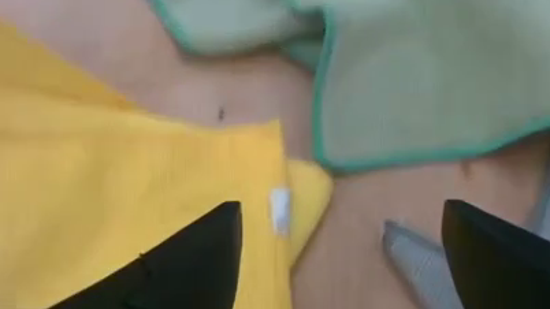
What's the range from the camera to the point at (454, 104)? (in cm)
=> 22.1 cm
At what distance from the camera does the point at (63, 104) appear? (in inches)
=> 9.4 in
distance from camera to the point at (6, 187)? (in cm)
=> 21.7 cm
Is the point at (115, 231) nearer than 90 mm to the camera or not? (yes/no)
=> no
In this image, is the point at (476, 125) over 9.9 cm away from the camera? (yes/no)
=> yes
